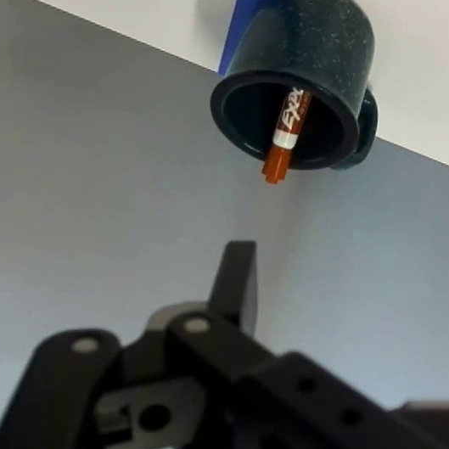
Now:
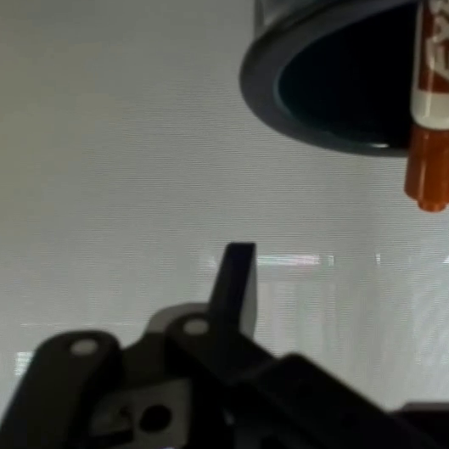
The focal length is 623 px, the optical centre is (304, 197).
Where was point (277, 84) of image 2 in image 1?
[225, 103]
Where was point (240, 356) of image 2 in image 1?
on the gripper
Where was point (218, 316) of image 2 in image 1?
on the gripper
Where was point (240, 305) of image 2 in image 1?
on the gripper
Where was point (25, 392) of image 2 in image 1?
on the gripper
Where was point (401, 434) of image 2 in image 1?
on the gripper
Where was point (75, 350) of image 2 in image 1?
on the gripper
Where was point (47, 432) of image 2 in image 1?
on the gripper
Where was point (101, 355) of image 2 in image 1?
on the gripper
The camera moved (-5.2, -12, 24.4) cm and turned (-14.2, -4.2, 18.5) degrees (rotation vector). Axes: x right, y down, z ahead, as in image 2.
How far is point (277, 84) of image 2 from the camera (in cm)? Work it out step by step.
Same point in image 1: (225, 103)
Lens distortion: small
Without the rotation = (225, 103) rotated by (14.2, 4.2, -18.5) degrees = (214, -35)
Disparity in y = -35 - 84 = -119 px
Pixels from centre = -35 - 197 = -232 px
Depth = (focal length × move down - pixels from centre × move ahead) / disparity = (623 × (-12) - (-232) × 24.4) / (-119) = (-7476 - (-5660.8)) / (-119) = -1815.2 / (-119) = 15.3 cm
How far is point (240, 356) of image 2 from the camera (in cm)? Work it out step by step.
Same point in image 1: it moves with the camera, so can't triangulate
Estimated depth ≈ 10.5 cm
